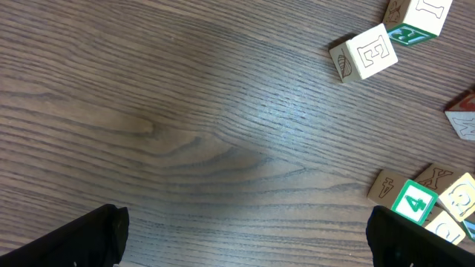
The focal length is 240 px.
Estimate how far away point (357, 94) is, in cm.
20.6
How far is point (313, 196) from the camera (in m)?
0.211
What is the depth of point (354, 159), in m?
0.211
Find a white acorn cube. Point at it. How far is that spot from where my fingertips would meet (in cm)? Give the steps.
Where the fingertips would meet: at (235, 219), depth ≈ 9.5 cm
White acorn cube: at (364, 55), depth ≈ 17.2 cm
Ahead = object depth - fingertip depth = 17.2 - 9.5 = 7.7 cm
Right of the fingertips ≈ 9.1 cm
Down from the fingertips ≈ -9.0 cm
Total distance = √(ahead² + right² + down²) = √(7.7² + 9.1² + (-9.0)²) = 14.9 cm
